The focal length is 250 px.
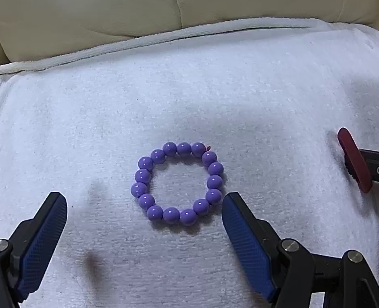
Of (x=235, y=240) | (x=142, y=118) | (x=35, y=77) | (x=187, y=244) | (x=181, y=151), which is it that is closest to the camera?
(x=235, y=240)

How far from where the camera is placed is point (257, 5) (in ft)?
0.83

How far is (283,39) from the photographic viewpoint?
250mm

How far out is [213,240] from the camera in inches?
5.14

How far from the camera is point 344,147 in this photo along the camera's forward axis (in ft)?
0.47

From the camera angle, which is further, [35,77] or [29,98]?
[35,77]

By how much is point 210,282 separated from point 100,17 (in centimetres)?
26.7

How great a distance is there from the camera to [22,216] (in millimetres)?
136

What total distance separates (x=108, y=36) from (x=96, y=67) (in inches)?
1.75

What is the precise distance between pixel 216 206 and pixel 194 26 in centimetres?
20.6

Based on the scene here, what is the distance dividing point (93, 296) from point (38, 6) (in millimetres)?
301

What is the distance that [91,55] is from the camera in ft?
0.80

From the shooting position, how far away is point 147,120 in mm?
181

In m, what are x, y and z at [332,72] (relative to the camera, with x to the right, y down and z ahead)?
(0.152, -0.077, 0.216)

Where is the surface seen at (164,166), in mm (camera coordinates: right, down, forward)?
(-16, 8, 157)

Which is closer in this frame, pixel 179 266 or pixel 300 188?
pixel 179 266

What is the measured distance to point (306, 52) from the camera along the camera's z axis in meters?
0.24

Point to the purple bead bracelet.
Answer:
[177,183]
